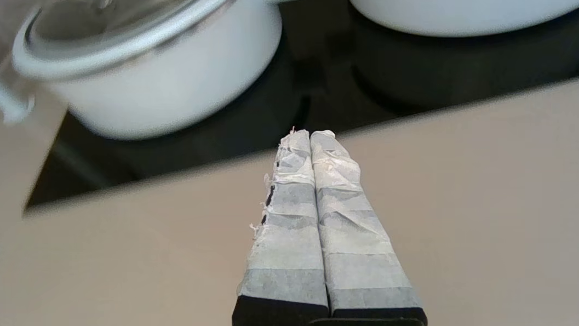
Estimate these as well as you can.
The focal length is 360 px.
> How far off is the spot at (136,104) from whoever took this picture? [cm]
37.6
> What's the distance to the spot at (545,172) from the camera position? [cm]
28.1
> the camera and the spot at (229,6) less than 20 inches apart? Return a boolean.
true
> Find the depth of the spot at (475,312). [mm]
235
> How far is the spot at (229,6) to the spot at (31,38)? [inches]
9.4
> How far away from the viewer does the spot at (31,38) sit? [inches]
15.7
